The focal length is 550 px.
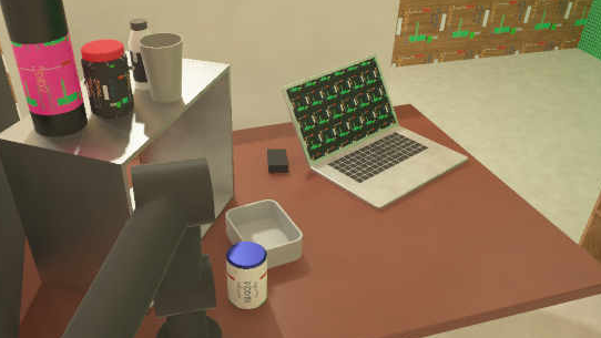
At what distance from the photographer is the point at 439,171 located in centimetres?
142.0

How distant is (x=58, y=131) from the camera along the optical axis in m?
0.870

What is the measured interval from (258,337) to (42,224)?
1.429 feet

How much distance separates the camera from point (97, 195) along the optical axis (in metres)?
0.862

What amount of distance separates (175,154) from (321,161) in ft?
1.235

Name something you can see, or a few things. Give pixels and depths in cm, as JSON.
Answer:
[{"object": "bottle", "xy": [39, 37], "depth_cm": 78.9}, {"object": "laptop", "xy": [363, 135], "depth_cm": 153.6}, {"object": "can", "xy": [246, 275], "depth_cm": 96.2}, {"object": "cup", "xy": [163, 64], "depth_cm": 94.4}]

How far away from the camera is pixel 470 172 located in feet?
4.734

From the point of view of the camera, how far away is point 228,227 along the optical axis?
116.5 cm

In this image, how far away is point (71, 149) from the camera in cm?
84.4

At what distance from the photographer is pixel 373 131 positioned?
155.9 cm

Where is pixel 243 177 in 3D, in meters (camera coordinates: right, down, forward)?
(-0.144, 0.022, 1.388)

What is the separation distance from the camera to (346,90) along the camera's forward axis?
151.8cm

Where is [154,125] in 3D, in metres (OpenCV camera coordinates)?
(-0.244, -0.073, 0.915)

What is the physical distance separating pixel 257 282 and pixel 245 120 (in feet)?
2.908
